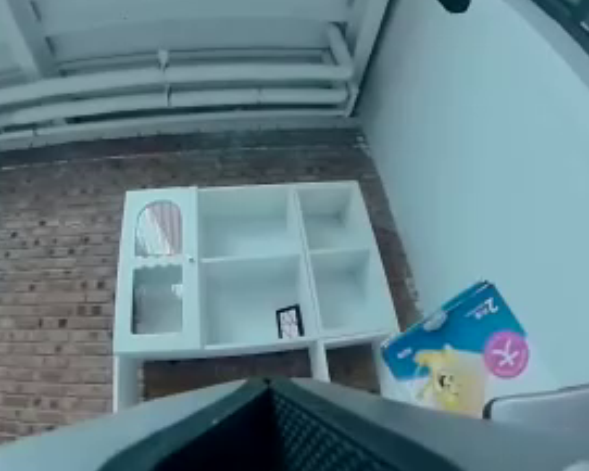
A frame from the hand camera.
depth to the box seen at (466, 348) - 0.20 meters.
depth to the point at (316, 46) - 1.86 meters.
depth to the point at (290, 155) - 1.87 meters.
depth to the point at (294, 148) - 1.90 meters.
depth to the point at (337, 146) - 1.97 meters.
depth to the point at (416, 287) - 1.62 meters.
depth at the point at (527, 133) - 0.95 meters.
